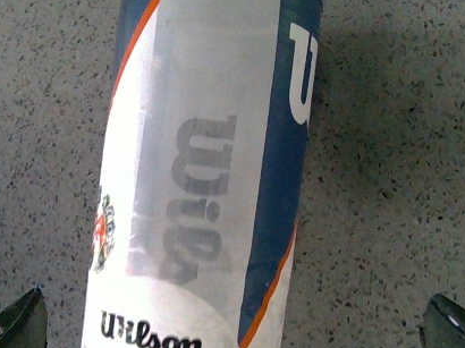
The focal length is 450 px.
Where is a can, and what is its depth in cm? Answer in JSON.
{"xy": [206, 129], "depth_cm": 12.2}
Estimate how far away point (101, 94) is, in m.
0.221
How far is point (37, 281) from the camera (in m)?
0.226
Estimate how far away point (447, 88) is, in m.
0.165
